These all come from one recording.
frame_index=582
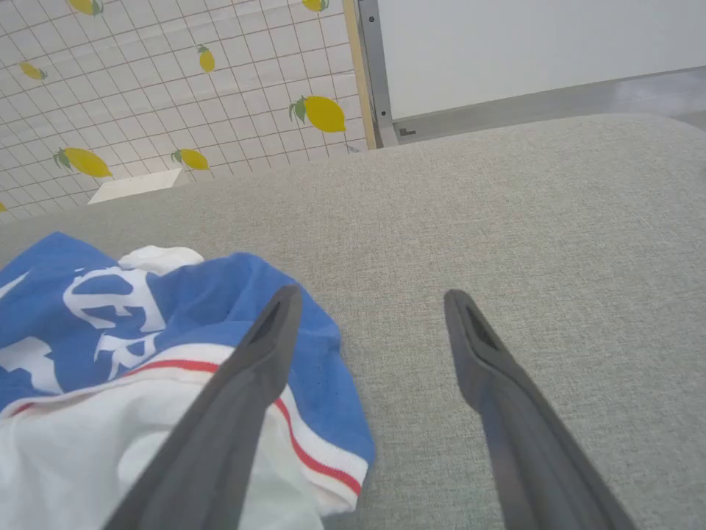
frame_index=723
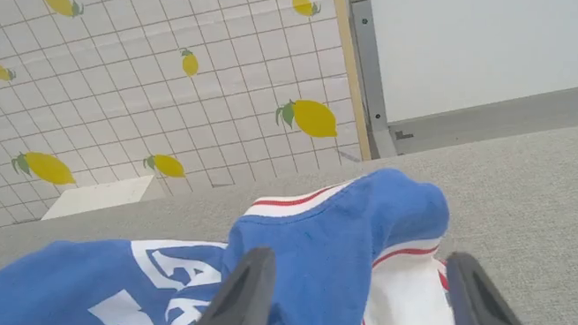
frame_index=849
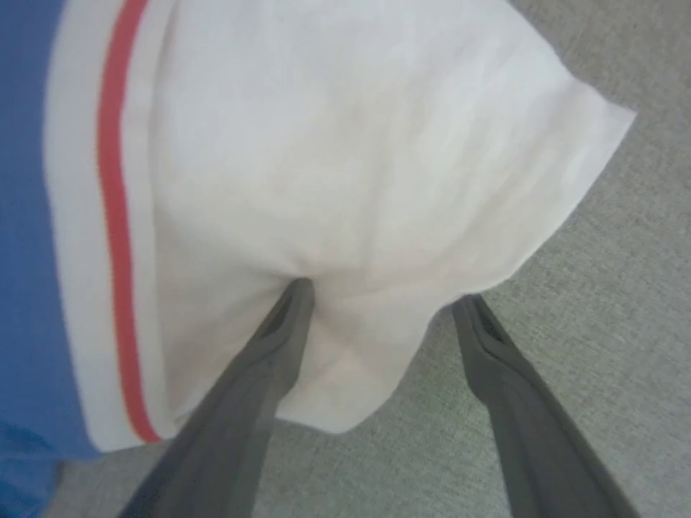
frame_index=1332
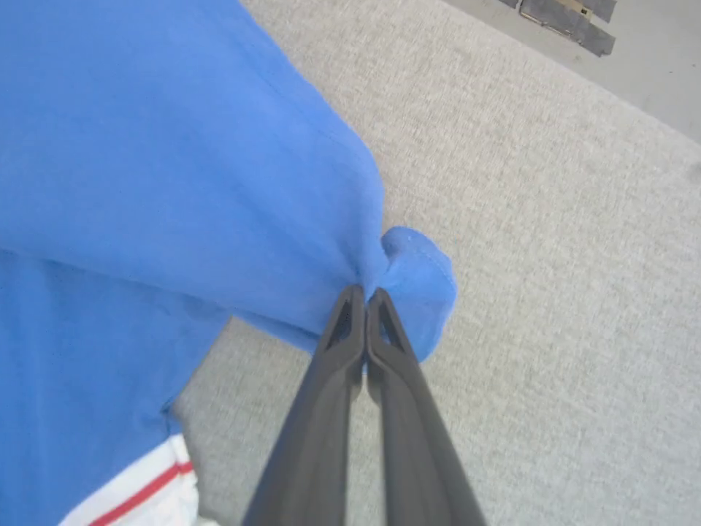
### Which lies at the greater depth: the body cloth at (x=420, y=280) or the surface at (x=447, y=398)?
the surface at (x=447, y=398)

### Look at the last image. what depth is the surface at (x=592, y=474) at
6.7 inches

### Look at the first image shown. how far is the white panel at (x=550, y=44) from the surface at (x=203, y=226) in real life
38.4 inches

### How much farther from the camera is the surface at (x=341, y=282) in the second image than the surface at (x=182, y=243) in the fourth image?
1.8 inches

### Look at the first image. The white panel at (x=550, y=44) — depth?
34.2 inches

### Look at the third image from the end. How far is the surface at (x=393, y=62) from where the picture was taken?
40.1 inches

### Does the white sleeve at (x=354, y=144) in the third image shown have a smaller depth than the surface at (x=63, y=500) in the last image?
yes

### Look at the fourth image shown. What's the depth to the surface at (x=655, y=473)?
6.9 inches

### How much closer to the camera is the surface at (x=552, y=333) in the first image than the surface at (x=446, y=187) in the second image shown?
6.2 inches

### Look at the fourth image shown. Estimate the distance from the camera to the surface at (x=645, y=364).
7.0 inches

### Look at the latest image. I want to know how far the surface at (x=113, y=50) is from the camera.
5.8 inches

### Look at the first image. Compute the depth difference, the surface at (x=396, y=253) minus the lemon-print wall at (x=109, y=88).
-19.8 inches

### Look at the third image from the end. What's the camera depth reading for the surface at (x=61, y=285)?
9.9 inches

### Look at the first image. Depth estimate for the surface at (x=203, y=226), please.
12.1 inches

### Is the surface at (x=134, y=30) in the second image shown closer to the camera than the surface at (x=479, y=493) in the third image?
no

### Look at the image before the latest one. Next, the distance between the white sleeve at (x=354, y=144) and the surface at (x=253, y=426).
2.7 inches

